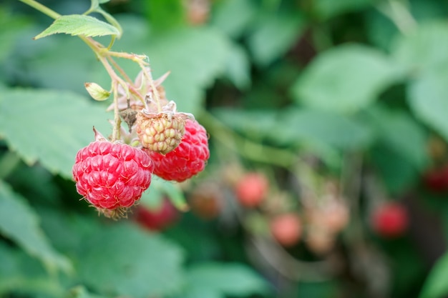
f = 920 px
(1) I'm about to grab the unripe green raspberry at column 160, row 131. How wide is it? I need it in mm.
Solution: around 10 millimeters
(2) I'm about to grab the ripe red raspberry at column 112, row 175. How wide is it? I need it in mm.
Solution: around 17 millimeters
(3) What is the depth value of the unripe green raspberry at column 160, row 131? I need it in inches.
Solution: around 7.5 inches
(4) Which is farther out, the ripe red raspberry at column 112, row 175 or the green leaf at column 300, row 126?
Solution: the green leaf
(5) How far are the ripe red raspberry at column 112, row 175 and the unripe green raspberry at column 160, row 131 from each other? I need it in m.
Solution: around 0.016 meters
